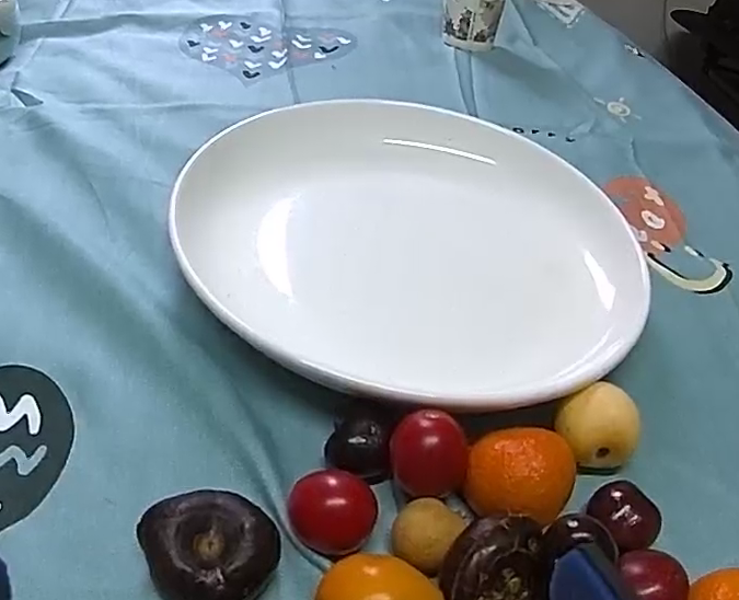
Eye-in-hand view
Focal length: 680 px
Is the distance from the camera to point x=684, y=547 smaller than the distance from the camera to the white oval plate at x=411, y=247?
yes

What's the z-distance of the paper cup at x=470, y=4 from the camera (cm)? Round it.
62 cm

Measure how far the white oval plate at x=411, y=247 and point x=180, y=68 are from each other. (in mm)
298 mm

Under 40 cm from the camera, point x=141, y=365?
yes

